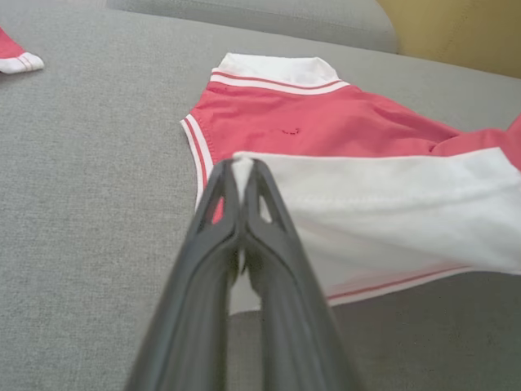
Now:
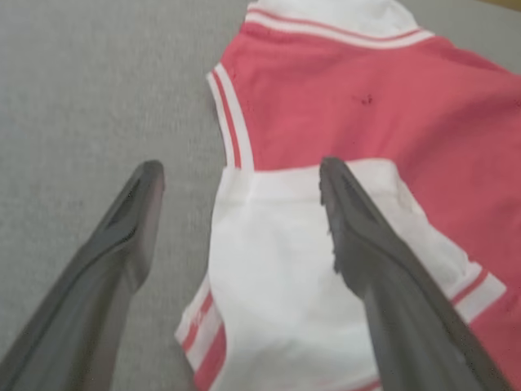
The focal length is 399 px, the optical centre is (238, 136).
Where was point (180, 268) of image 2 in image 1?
[162, 270]
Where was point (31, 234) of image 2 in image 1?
[64, 250]
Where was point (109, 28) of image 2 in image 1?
[112, 104]
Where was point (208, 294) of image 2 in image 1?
hidden
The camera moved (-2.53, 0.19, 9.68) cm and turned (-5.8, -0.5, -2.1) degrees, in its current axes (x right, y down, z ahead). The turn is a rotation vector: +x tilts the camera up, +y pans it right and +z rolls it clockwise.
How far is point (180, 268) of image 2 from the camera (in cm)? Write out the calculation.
In image 1: (162, 270)
Lens distortion: small
With the camera's turn undone = (162, 270) rotated by (5.8, 0.5, 2.1) degrees = (164, 224)
Disparity in y = 224 − 268 = -44 px
Pixels from centre = 224 − 136 = 88 px
Depth = (focal length × move down − pixels from centre × move ahead) ÷ disparity = (399 × 0.19 − 88 × 9.68) ÷ (-44) = (75.81 − 851.84) ÷ (-44) = -776.03 ÷ (-44) = 17.6 cm
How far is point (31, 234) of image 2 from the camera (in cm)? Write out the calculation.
In image 1: (64, 250)
Lens distortion: small
With the camera's turn undone = (64, 250) rotated by (5.8, 0.5, 2.1) degrees = (69, 201)
Disparity in x = 69 − 31 = 38 px
Pixels from centre = 69 − 238 = -169 px
Depth = (focal length × move right − pixels from centre × move ahead) ÷ disparity = (399 × (-2.53) − (-169) × 9.68) ÷ 38 = (-1009.47 − (-1635.92)) ÷ 38 = 626.45 ÷ 38 = 16.5 cm
